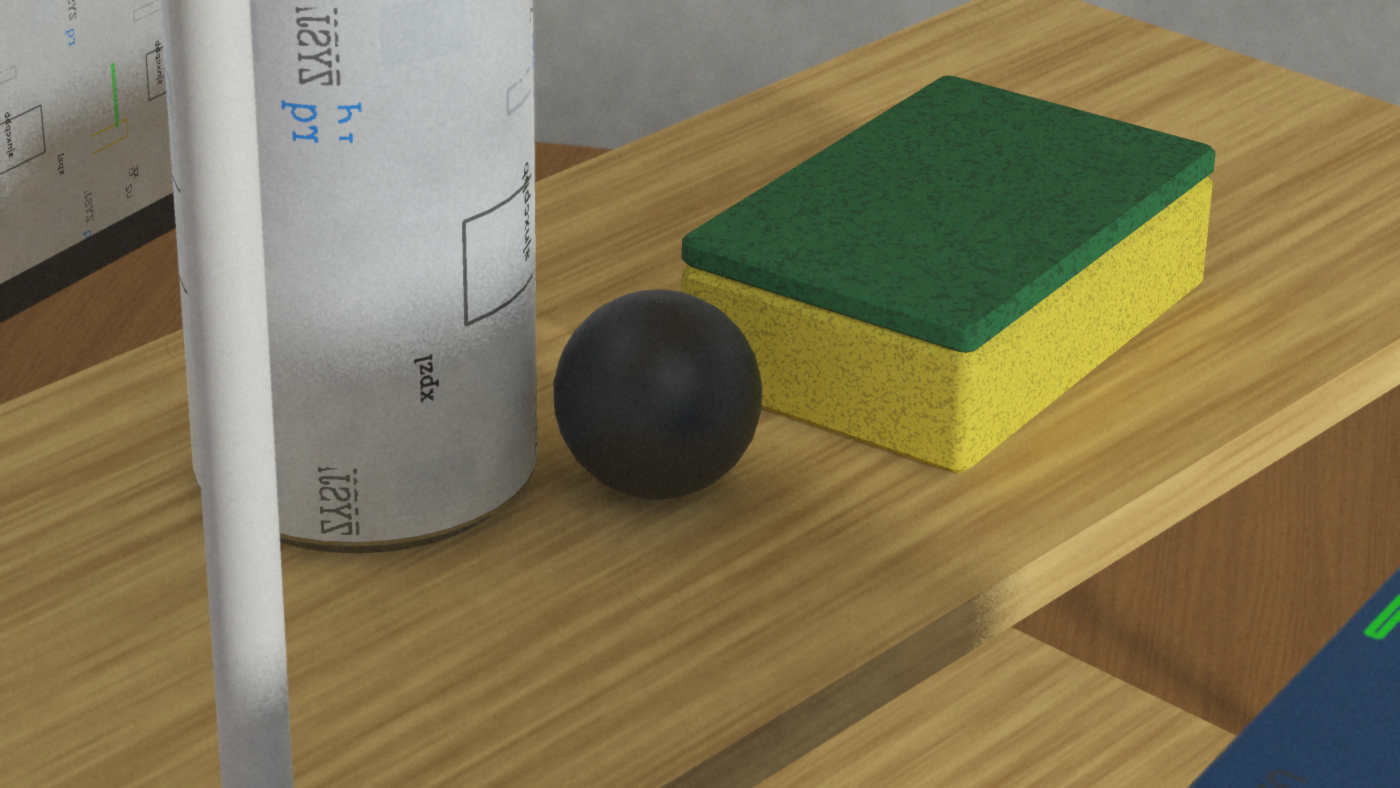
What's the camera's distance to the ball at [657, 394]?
589 millimetres
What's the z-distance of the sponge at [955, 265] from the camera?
630 millimetres
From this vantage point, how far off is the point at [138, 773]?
533 millimetres
